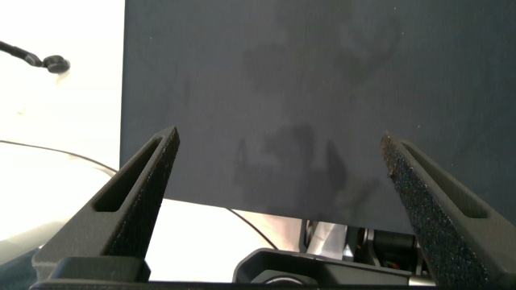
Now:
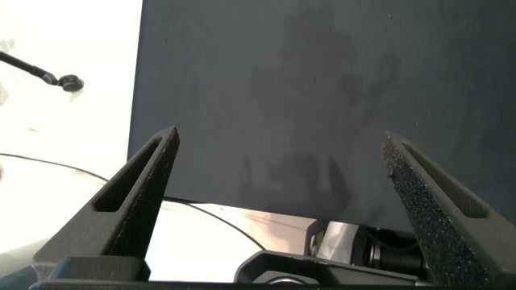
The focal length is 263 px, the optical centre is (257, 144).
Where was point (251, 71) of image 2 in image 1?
[246, 69]
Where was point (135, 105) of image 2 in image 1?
[125, 105]
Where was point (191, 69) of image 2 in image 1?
[182, 66]
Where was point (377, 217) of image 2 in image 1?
[373, 218]
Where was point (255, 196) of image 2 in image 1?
[252, 198]
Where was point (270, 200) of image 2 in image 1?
[267, 201]
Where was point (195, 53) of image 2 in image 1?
[186, 49]
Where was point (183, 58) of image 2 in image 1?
[173, 54]
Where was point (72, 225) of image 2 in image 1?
on the gripper
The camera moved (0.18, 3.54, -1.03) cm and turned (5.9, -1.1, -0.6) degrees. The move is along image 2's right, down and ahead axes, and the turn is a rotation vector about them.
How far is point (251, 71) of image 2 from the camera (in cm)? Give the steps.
Same point in image 1: (246, 69)
Lens distortion: small
Corrected for the turn = (246, 69) rotated by (-5.9, 1.1, 0.6) degrees = (252, 98)
Parallax in y = 98 − 71 = 27 px
Pixels from centre = 98 − 144 = -46 px
Depth = (focal length × move down − pixels from centre × move ahead) ÷ parallax = (263 × 3.54 − (-46) × (-1.03)) ÷ 27 = (931.02 − 47.38) ÷ 27 = 883.64 ÷ 27 = 32.7 cm
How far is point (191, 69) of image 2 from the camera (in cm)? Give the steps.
Same point in image 1: (182, 66)
Lens distortion: small
Corrected for the turn = (182, 66) rotated by (-5.9, 1.1, 0.6) degrees = (190, 94)
Parallax in y = 94 − 69 = 25 px
Pixels from centre = 94 − 144 = -50 px
Depth = (focal length × move down − pixels from centre × move ahead) ÷ parallax = (263 × 3.54 − (-50) × (-1.03)) ÷ 25 = (931.02 − 51.5) ÷ 25 = 879.52 ÷ 25 = 35.2 cm
